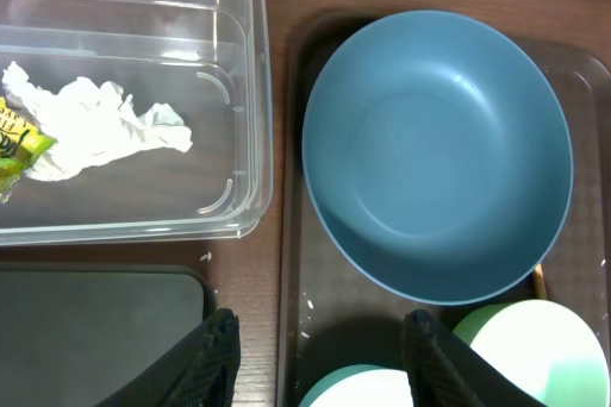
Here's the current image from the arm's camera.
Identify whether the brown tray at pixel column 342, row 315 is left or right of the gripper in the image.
Right.
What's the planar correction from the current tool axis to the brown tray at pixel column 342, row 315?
Right 0.017 m and down 0.134 m.
